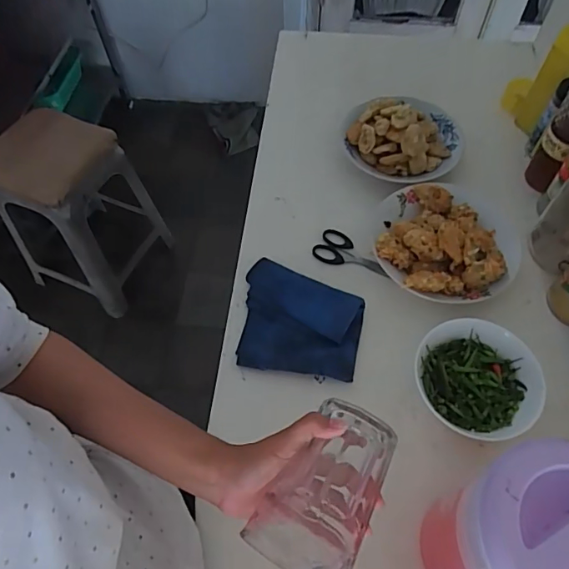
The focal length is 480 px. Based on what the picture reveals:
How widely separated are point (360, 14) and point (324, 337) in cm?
157.1

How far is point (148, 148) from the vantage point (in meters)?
1.912

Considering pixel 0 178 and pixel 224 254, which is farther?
pixel 224 254

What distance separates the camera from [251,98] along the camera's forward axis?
6.574ft

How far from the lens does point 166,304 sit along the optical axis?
1.530 metres

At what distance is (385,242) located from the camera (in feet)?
2.130

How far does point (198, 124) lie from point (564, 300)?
5.083 ft

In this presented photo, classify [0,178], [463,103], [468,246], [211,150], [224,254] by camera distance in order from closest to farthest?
[468,246] → [463,103] → [0,178] → [224,254] → [211,150]

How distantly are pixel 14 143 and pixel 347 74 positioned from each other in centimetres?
84.4

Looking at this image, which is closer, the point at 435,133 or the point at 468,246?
the point at 468,246

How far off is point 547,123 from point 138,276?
1234 mm

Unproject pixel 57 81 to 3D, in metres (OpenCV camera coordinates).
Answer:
(-0.768, -0.689, 1.601)

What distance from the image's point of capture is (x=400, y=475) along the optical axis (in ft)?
1.796

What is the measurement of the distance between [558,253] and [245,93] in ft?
5.279

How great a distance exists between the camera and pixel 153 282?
156.6 cm

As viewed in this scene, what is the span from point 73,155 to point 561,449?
1.224 meters

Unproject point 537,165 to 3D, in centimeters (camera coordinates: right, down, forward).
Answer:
(39.3, -18.5, 74.9)

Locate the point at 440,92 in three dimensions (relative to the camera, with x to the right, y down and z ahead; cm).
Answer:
(35.3, -43.4, 108.2)

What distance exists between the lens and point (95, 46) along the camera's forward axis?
1.710 meters

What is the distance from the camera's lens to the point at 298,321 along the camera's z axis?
0.640 m

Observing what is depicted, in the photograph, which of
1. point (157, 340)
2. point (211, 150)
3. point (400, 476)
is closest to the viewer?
point (400, 476)

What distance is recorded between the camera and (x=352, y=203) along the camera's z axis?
2.424 feet

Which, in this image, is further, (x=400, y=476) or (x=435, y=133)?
(x=435, y=133)
